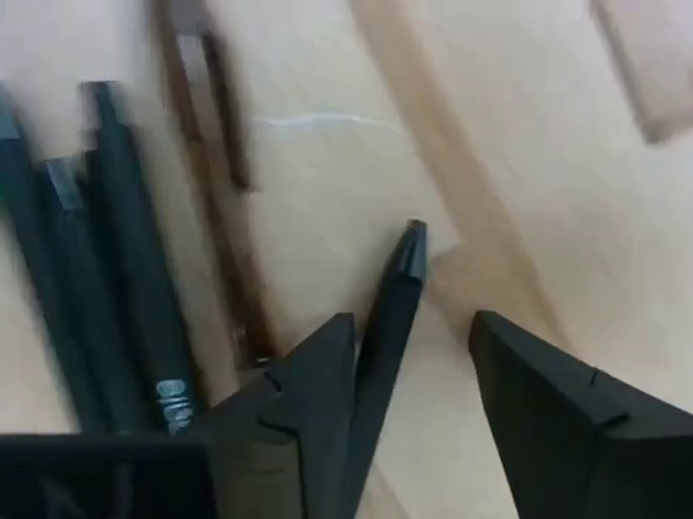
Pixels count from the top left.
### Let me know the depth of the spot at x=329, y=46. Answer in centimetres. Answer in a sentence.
The spot at x=329, y=46 is at a depth of 10.5 centimetres.

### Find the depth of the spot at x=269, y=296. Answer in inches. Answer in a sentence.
Measured from the camera, the spot at x=269, y=296 is 4.7 inches away.

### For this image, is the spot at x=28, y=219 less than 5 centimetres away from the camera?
no

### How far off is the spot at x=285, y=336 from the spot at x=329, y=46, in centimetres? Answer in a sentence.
As the crow flies, the spot at x=329, y=46 to the spot at x=285, y=336 is 7.1 centimetres.

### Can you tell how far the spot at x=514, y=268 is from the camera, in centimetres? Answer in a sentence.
The estimated depth of the spot at x=514, y=268 from the camera is 11.2 centimetres.

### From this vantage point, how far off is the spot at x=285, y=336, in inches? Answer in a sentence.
Seen from the camera, the spot at x=285, y=336 lies at a depth of 4.8 inches.

